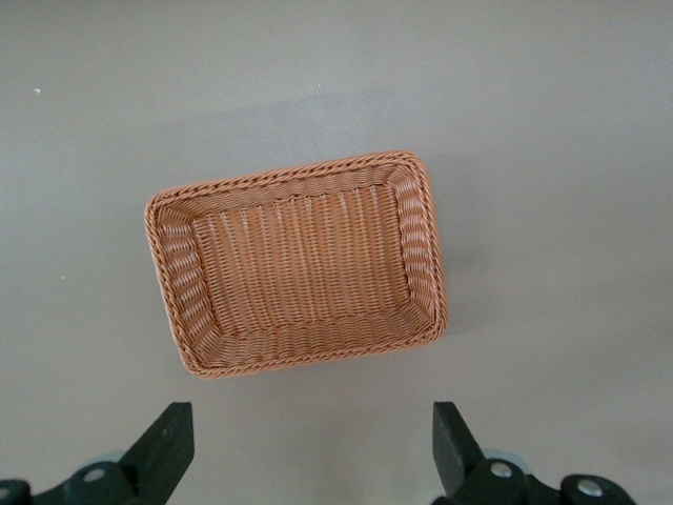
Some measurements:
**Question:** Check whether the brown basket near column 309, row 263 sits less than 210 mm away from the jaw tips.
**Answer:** No.

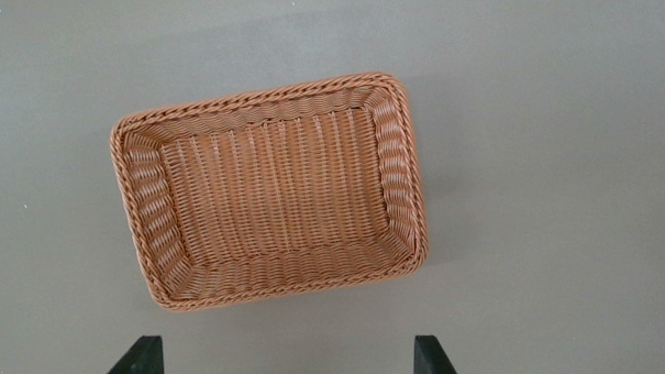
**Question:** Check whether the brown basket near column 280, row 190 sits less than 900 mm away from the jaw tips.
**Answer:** Yes.

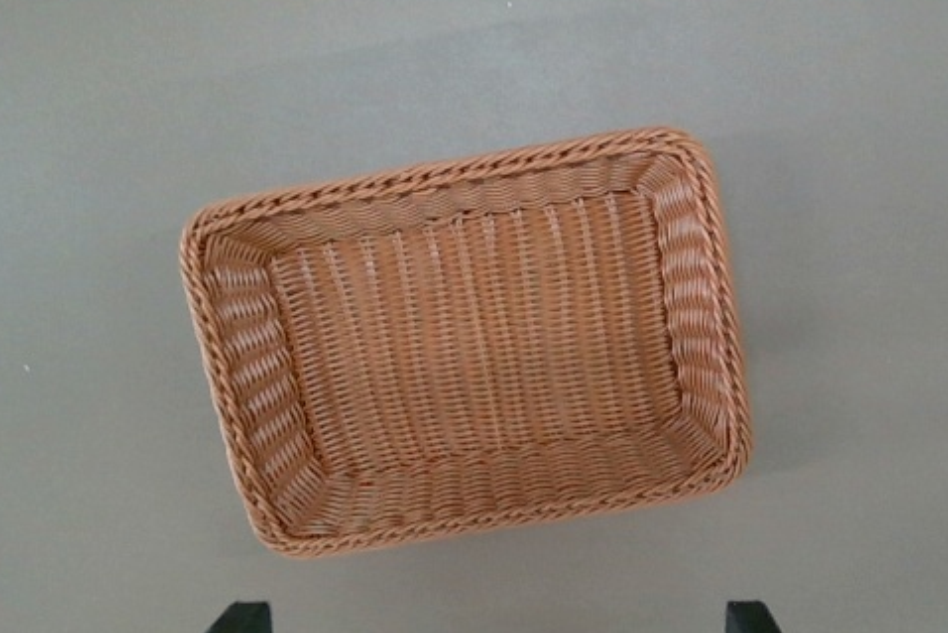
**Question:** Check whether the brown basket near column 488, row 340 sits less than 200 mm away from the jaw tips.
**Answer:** No.

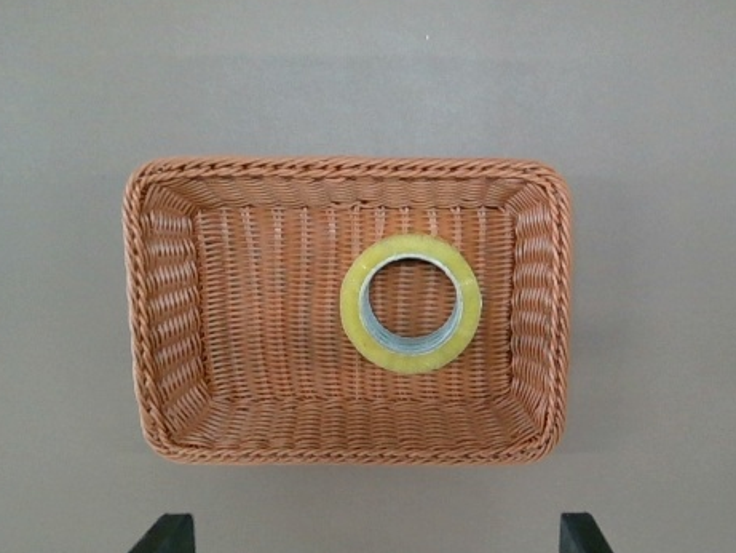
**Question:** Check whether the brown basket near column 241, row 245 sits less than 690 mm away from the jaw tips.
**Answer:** Yes.

